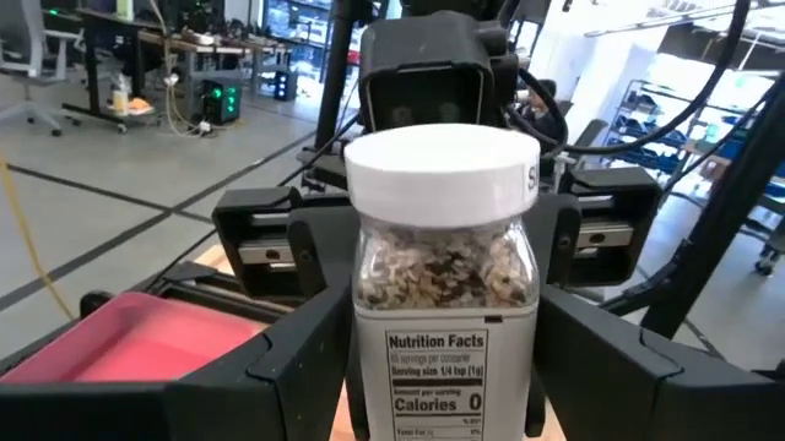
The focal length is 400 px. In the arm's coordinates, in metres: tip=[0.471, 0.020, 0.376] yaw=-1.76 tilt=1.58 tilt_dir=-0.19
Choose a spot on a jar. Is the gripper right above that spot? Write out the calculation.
Jar: pixel (445, 283)
Going straight down, the gripper lands at: (432, 293)
Offset right in the image ≈ -0.003 m
Offset up in the image ≈ -0.023 m (measured parallel to the ground, though from here the point appears above the landing spot)
Image right, in the arm's axes = (cos(yaw), sin(yaw)) = (cos(-1.76), sin(-1.76)) = (-0.188, -0.982)
Image up, in the arm's axes = (-sin(yaw), cos(yaw)) = (0.982, -0.188)
Move = offset right × image right + offset up × image up = -0.003 × (-0.188, -0.982) + (-0.023) × (0.982, -0.188) = (-0.022, 0.007) m
New position = tip + move = (0.471, 0.020) + (-0.022, 0.007) = (0.449, 0.027) m
Distance to move = √((-0.022)² + 0.007²) = 0.023 m
Lined up (within 0.02 m)? 0.023 ≥ 0.02, so no
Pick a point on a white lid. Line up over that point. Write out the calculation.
White lid: pixel (439, 175)
Going straight down, the gripper lands at: (432, 293)
Offset right in the image ≈ -0.010 m
Offset up in the image ≈ -0.025 m (measured parallel to the ground, though from here the point appears above the landing spot)
Image right, in the arm's axes = (cos(yaw), sin(yaw)) = (cos(-1.76), sin(-1.76)) = (-0.188, -0.982)
Image up, in the arm's axes = (-sin(yaw), cos(yaw)) = (0.982, -0.188)
Move = offset right × image right + offset up × image up = -0.010 × (-0.188, -0.982) + (-0.025) × (0.982, -0.188) = (-0.023, 0.015) m
New position = tip + move = (0.471, 0.020) + (-0.023, 0.015) = (0.448, 0.035) m
Distance to move = √((-0.023)² + 0.015²) = 0.027 m
Lined up already (within 0.02 m)? 0.027 ≥ 0.02, so no
